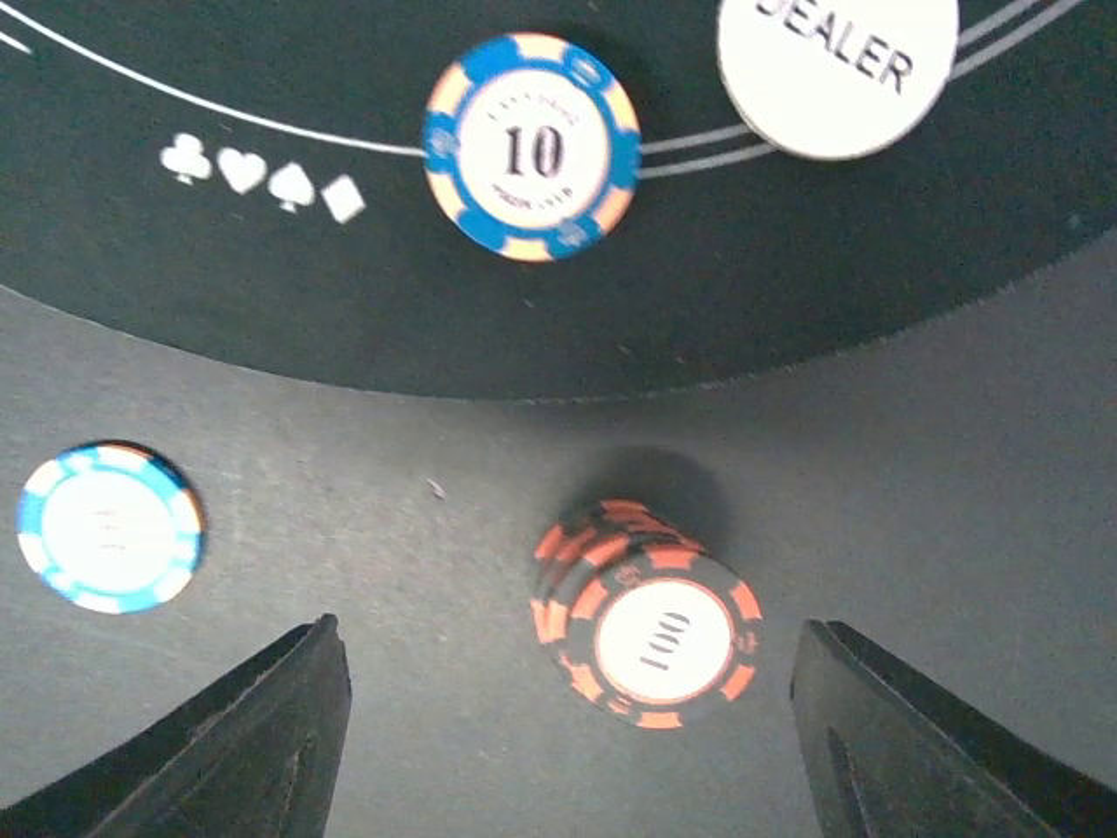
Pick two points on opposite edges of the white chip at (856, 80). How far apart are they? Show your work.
Physical span: about 4.5 cm
Opposite edges: (723, 80), (945, 80)
Span in the image = 945 - 723 = 222 px
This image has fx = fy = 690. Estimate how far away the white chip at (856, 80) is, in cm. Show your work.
Distance = focal length * physical span / span in the image = 690 * 4.5 / 222 = 14.0 cm
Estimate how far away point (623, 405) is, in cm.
15.4
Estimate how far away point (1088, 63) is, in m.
0.140
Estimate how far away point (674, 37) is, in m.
0.136
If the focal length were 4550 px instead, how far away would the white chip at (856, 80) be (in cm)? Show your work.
Distance = focal length * physical span / span in the image = 4550 * 4.5 / 222 = 92.2 cm
